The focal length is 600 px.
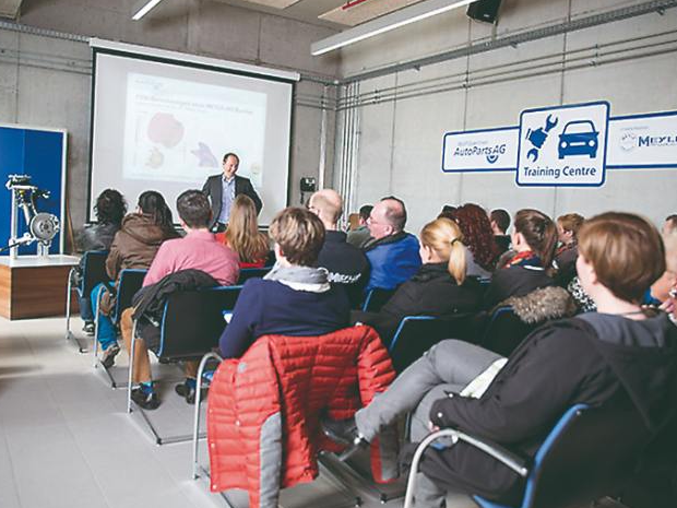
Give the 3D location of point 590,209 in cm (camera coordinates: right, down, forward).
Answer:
(256, -46, 611)

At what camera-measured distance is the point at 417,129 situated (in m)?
8.20

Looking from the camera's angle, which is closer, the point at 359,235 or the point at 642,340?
the point at 642,340

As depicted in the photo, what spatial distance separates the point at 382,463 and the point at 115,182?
650 centimetres

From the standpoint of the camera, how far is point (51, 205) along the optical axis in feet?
23.7

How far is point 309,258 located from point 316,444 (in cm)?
67

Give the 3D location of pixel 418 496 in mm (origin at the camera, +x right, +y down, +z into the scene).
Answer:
(287, 867, 2162)

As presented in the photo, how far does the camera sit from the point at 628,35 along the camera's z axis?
5827mm

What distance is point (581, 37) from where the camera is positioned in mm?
6218

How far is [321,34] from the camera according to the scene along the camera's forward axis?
371 inches

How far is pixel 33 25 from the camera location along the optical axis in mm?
7168

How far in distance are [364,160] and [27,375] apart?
20.4 feet

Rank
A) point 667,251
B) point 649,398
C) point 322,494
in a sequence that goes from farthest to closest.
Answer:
point 322,494
point 667,251
point 649,398

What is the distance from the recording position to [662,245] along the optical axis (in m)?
1.53

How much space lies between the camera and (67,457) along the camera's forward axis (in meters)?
2.74

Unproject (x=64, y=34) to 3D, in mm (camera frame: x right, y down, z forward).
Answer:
(-3368, -2703, 7323)

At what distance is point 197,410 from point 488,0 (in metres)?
6.07

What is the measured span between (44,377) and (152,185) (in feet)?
14.9

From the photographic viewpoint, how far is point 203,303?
9.38ft

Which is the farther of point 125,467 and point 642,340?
point 125,467

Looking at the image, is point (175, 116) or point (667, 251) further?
point (175, 116)

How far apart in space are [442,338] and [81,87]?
6724 mm

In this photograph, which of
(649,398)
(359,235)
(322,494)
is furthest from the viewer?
(359,235)
